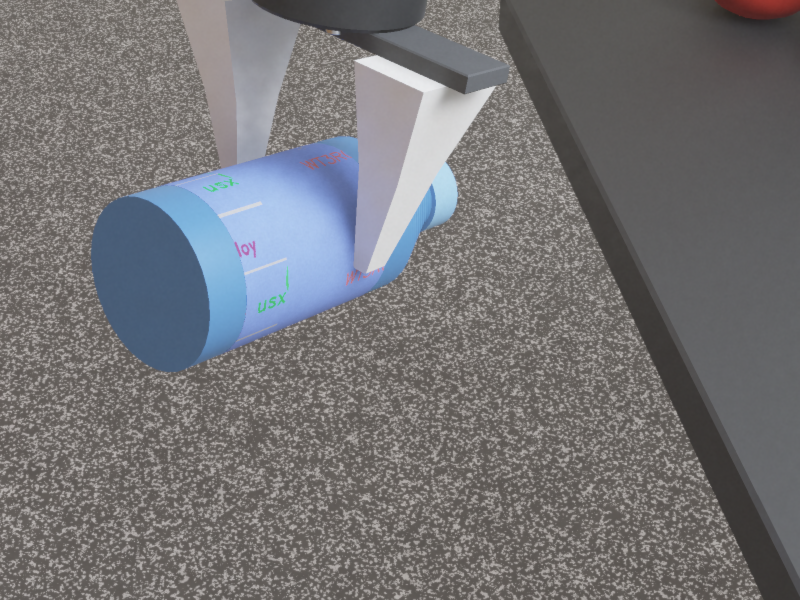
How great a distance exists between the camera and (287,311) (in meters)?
0.414

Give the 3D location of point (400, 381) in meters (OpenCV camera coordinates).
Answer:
(0.001, 0.124, 1.961)

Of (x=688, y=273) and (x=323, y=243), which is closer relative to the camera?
(x=323, y=243)

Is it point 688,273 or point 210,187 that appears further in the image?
point 688,273

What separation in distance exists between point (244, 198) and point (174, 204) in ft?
0.079

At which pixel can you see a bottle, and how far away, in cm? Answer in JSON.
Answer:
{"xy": [242, 252], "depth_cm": 39.2}

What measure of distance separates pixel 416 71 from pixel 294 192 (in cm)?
6.1

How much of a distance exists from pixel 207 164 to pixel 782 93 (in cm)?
183.2

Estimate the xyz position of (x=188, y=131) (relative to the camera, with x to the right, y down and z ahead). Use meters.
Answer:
(-0.420, -0.335, 2.555)

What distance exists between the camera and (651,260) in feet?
1.942

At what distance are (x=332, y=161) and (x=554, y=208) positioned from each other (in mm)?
1948

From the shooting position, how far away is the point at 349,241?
42.5 cm

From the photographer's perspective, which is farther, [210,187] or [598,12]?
[598,12]

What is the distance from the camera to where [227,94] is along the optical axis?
0.438 m

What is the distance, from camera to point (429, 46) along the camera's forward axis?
1.268 ft

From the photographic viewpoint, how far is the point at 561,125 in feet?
2.319

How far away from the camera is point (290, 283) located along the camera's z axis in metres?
0.408

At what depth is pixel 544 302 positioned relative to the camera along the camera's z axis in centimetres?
212.7
